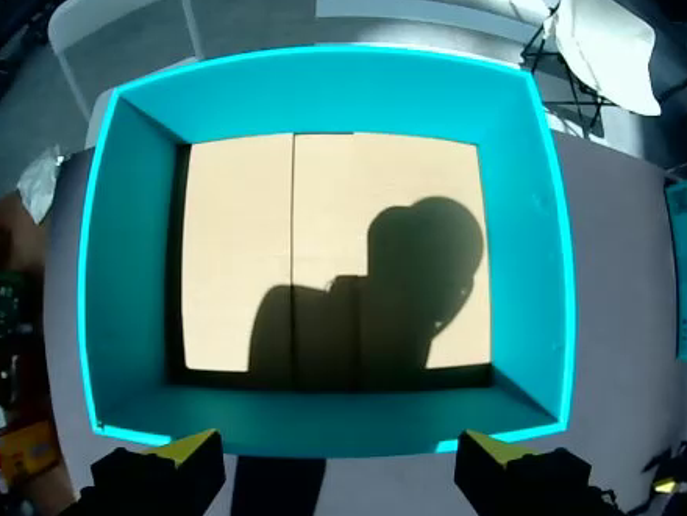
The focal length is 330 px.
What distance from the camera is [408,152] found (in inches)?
13.99

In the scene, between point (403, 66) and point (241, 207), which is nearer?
point (403, 66)

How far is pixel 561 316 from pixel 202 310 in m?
0.336

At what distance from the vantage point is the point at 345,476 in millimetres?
305

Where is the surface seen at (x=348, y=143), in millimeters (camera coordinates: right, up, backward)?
(6, 129, -355)

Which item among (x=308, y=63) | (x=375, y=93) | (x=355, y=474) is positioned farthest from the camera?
(x=355, y=474)

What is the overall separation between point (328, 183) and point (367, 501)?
0.358 m

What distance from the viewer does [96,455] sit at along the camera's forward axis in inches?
11.74

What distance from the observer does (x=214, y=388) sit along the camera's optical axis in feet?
1.015

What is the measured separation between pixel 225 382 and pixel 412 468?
0.229m

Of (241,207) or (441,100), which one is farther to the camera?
(241,207)

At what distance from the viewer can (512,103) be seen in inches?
10.16

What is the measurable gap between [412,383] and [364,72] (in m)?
0.300

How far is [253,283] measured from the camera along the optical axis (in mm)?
331

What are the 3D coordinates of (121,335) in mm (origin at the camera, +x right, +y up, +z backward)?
(-198, -61, -239)

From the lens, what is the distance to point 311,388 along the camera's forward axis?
31.6cm

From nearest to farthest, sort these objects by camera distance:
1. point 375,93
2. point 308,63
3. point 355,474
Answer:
point 308,63 → point 375,93 → point 355,474

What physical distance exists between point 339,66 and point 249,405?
0.302 m

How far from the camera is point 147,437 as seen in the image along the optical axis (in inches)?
7.14

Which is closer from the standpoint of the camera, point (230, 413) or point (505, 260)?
point (230, 413)

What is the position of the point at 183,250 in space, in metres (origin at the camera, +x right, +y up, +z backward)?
(-0.176, 0.013, -0.336)

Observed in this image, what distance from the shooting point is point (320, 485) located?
11.93 inches

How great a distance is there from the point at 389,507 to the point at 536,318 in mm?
268
